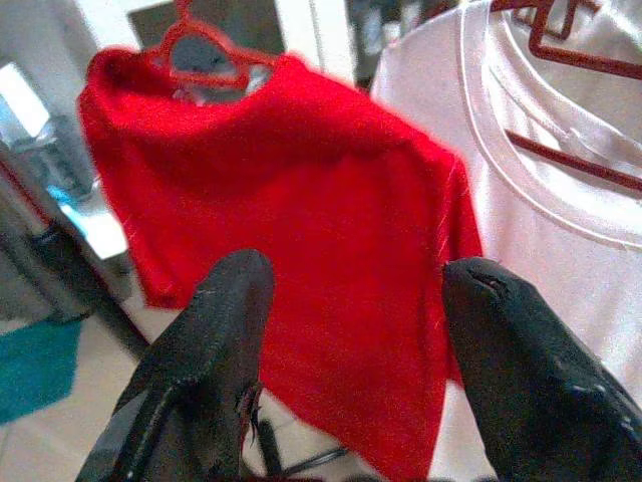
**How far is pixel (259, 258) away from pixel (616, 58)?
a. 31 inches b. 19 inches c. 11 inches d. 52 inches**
c

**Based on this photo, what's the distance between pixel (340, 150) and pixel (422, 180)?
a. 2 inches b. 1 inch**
a

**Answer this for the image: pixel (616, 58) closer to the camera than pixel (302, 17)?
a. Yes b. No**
a

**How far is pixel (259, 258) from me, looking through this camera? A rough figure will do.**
4 inches.

